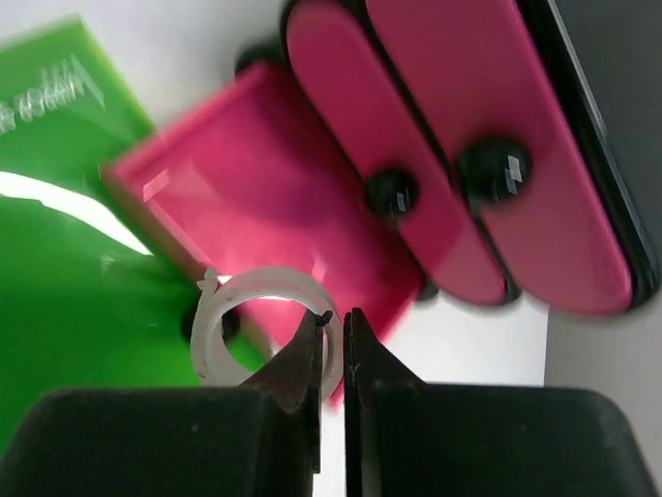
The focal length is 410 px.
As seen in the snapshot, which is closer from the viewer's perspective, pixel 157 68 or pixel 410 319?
pixel 157 68

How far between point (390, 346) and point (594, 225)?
0.19m

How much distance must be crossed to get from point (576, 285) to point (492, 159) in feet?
0.25

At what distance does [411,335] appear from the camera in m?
0.33

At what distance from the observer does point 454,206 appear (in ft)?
0.64

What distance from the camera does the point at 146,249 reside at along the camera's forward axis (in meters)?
0.22

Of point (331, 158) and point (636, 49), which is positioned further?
point (636, 49)

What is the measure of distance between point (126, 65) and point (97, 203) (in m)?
0.08

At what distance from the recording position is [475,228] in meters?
0.20

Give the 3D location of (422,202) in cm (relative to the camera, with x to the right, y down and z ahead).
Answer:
(4.4, -2.5, 20.5)

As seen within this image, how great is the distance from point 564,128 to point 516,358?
0.33 m

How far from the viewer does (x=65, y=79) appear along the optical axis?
0.20m

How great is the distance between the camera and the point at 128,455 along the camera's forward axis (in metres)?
0.03

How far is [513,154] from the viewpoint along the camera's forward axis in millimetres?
146

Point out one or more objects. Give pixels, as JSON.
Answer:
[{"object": "small white tape ring", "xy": [222, 311]}]

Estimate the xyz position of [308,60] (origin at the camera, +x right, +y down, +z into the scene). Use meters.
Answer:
(-0.013, -0.090, 0.191)

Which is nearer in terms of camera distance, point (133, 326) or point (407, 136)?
point (407, 136)

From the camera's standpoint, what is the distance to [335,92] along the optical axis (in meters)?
0.19
